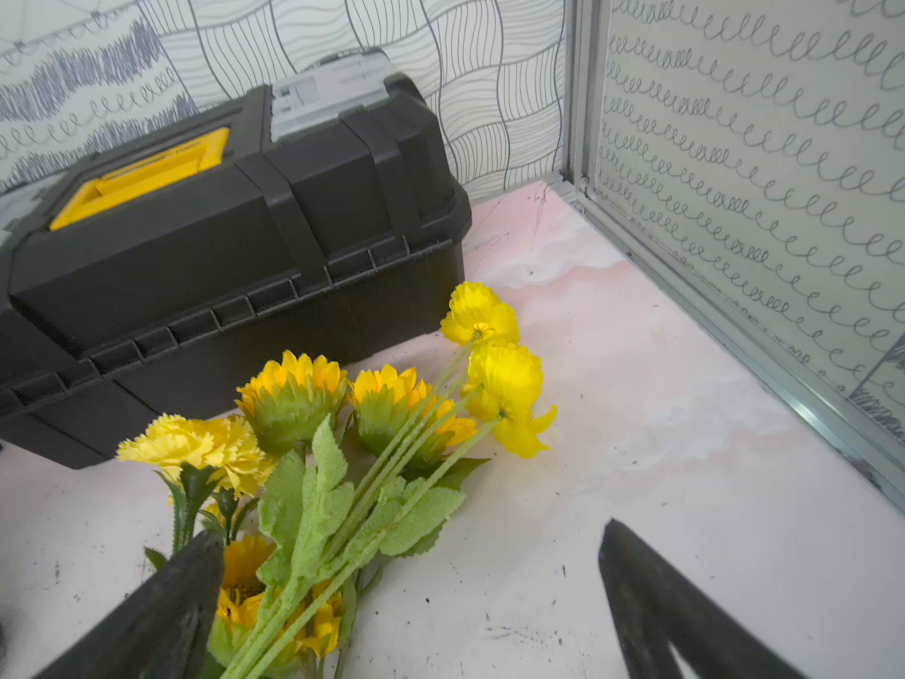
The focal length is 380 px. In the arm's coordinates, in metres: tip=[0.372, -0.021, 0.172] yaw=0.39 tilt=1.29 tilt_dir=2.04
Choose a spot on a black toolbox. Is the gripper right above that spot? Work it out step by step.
Black toolbox: pixel (195, 248)
Spot straight below the gripper: (481, 661)
Offset right in the picture ~ -0.141 m
Offset up in the picture ~ 0.175 m
Picture right, in the arm's axes = (cos(yaw), sin(yaw)) = (cos(0.39), sin(0.39)) = (0.925, 0.380)
Picture up, in the arm's axes = (-sin(yaw), cos(yaw)) = (-0.380, 0.925)
Move = offset right * picture right + offset up * picture up = -0.141 * (0.925, 0.380) + 0.175 * (-0.380, 0.925) = (-0.197, 0.108) m
New position = tip + move = (0.372, -0.021) + (-0.197, 0.108) = (0.175, 0.087) m
Distance to move = sqrt((-0.197)**2 + 0.108**2) = 0.225 m
Lined up (within 0.02 m)? 0.225 >= 0.02, so no
